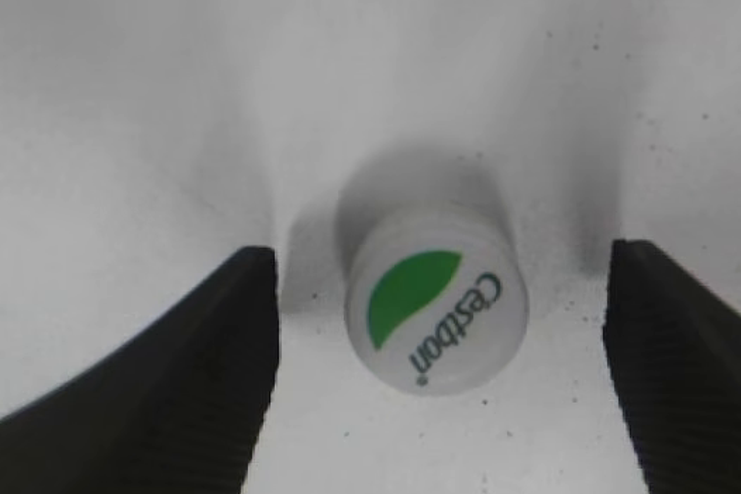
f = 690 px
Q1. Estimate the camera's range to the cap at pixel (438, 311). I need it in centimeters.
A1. Approx. 11.2 cm

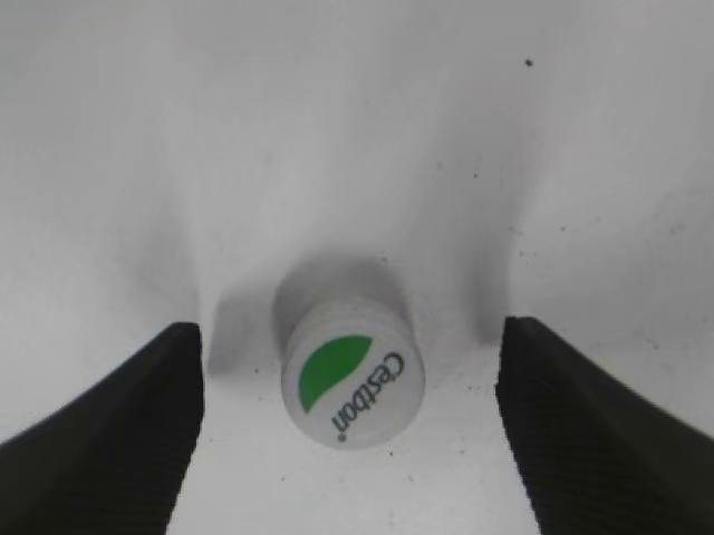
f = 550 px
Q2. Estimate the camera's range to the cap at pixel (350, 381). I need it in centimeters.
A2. Approx. 11.2 cm

